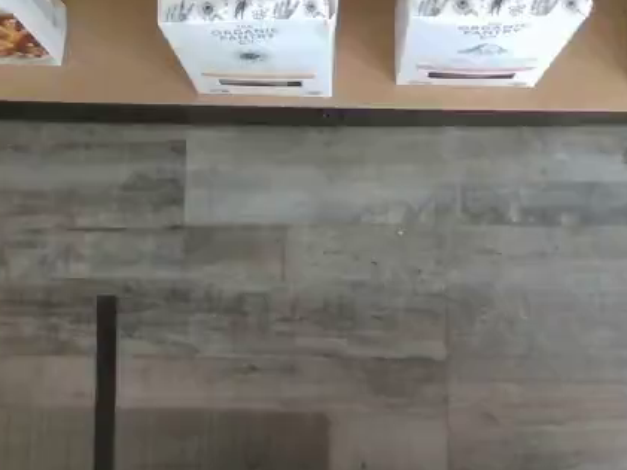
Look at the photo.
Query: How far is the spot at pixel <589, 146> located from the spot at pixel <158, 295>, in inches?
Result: 16.8 inches
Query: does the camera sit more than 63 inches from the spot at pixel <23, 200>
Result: no
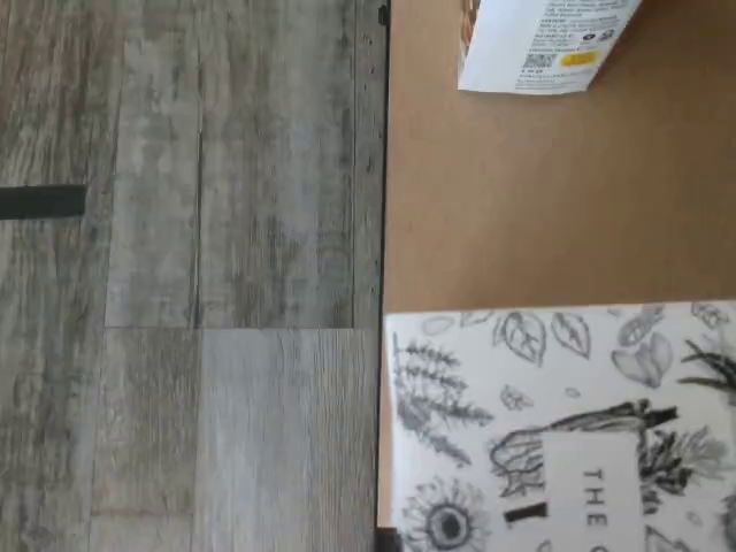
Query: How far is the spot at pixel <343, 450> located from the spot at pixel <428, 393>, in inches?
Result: 10.2 inches
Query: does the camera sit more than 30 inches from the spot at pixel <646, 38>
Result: no
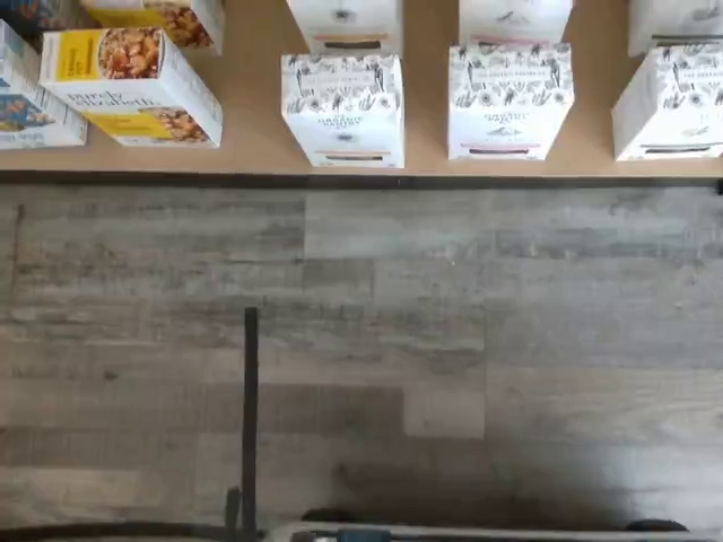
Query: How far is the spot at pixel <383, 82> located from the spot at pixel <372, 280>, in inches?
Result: 12.2 inches
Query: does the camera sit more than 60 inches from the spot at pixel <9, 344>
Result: no
